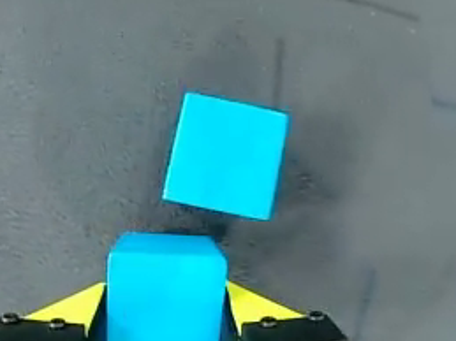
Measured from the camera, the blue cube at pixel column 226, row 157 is 99 mm away.
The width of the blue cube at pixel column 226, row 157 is 29 mm.
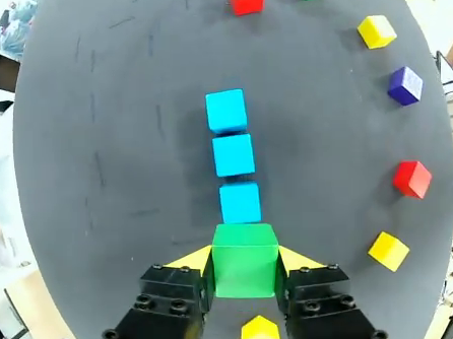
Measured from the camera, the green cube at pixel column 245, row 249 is 93 mm away.
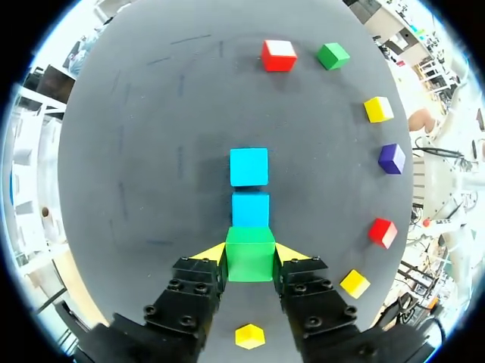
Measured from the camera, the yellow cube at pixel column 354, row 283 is 153 mm away.
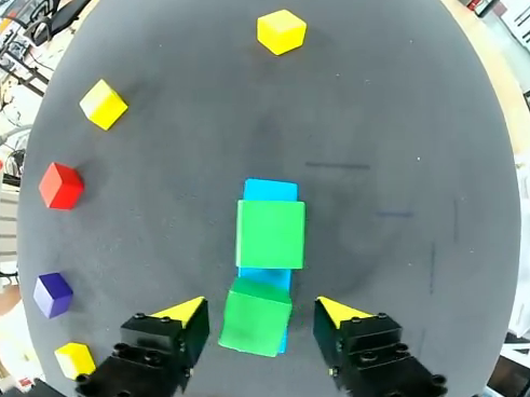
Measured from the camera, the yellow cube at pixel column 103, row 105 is 134 mm away.
